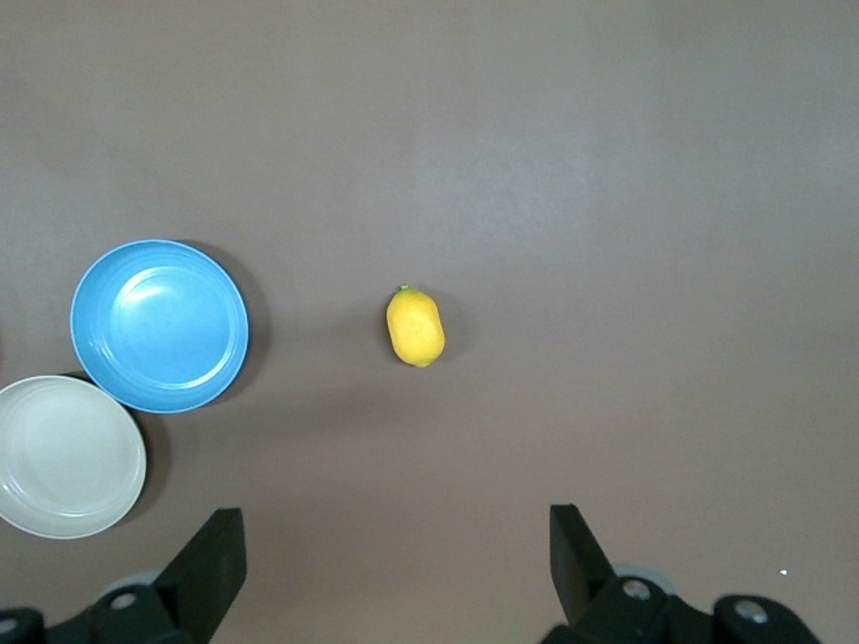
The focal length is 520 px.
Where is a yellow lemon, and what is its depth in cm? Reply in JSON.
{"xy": [415, 326], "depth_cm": 55.4}
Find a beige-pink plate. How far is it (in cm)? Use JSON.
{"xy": [69, 458], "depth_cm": 61.6}
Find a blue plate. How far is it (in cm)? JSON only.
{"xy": [160, 326], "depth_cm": 60.2}
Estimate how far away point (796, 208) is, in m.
0.607
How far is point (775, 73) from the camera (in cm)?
58.6
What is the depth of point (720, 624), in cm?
9.6
